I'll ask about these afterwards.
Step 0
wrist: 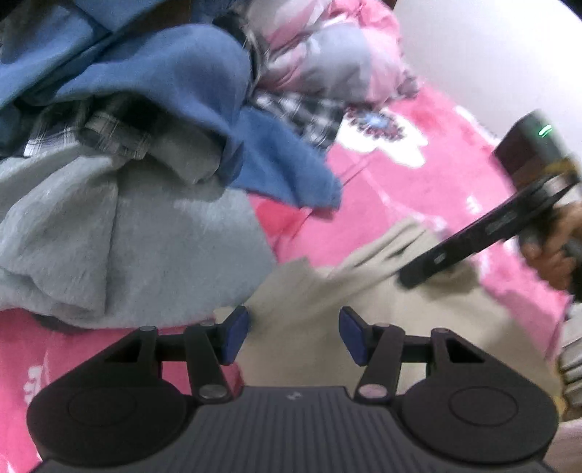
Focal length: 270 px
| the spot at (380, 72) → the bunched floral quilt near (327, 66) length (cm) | 10.3 |
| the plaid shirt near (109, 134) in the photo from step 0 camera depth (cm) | 16.6 |
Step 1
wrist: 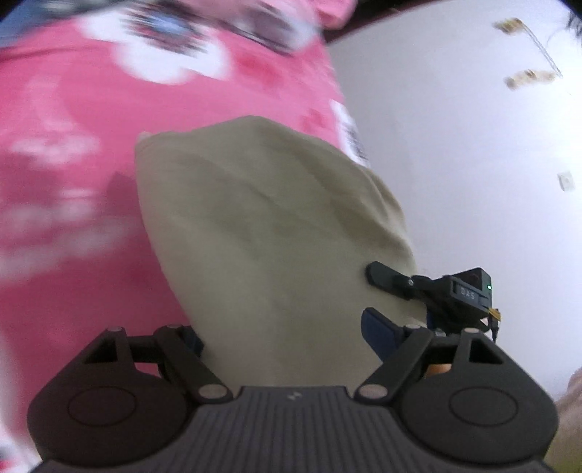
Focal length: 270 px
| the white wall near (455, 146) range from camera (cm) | 110.8 |
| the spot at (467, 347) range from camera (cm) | 7.3 |
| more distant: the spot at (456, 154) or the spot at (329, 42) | spot at (329, 42) |
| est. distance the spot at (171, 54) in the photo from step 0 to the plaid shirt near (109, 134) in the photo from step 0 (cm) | 7.9 |
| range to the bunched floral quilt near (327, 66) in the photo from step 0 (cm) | 36.4 |
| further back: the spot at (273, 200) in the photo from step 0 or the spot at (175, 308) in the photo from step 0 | spot at (273, 200) in the photo from step 0 |
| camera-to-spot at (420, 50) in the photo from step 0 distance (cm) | 111.4 |
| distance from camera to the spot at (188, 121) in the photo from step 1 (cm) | 25.6 |
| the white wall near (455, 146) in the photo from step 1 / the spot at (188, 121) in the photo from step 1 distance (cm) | 131.9 |
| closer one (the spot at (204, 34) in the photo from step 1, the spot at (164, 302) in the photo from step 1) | spot at (164, 302) in the photo from step 1 |
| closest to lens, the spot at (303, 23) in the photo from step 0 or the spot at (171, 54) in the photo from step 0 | spot at (171, 54) in the photo from step 0 |
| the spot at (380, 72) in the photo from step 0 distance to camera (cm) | 38.7 |
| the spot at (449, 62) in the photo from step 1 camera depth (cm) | 104.7 |
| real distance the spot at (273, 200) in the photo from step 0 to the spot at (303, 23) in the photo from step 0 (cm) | 27.9 |
